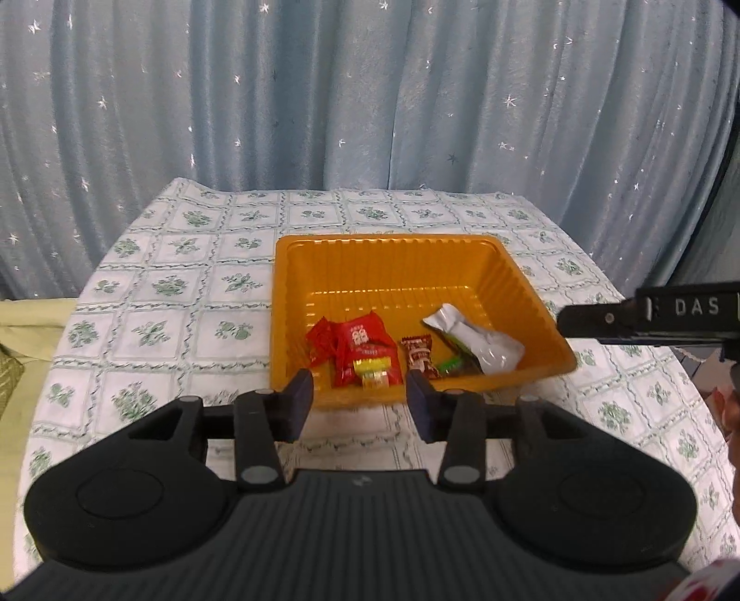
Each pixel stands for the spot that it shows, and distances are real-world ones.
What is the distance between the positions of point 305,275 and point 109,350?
0.812 feet

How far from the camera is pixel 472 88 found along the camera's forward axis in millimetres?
606

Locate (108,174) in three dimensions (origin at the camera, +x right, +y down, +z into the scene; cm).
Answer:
(-52.6, -24.4, 54.8)

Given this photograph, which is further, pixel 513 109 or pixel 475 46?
pixel 513 109

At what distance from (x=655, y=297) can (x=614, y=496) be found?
0.375 feet

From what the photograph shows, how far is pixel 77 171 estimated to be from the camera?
0.511 metres

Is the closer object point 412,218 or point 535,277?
point 535,277

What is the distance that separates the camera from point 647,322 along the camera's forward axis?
0.116m

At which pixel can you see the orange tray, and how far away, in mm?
(532, 296), 339 mm

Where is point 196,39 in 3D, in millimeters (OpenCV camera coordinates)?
(-289, -445, 436)

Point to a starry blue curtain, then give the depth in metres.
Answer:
(370, 93), 0.542 metres

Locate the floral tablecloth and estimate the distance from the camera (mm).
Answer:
(185, 296), 383 mm

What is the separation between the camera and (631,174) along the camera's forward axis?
0.821 meters

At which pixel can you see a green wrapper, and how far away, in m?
(450,366), 0.336 m

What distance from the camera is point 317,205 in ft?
1.939

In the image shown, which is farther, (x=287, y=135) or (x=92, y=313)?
(x=287, y=135)

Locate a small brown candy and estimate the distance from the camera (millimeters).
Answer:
[420,356], 333 millimeters

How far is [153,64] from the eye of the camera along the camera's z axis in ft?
1.430

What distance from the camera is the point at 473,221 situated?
592 mm

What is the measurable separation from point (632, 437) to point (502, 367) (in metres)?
0.196

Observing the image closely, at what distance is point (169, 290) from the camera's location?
1.278 ft

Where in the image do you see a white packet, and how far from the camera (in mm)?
(477, 340), 334 mm

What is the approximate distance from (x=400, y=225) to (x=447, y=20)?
1.394 ft
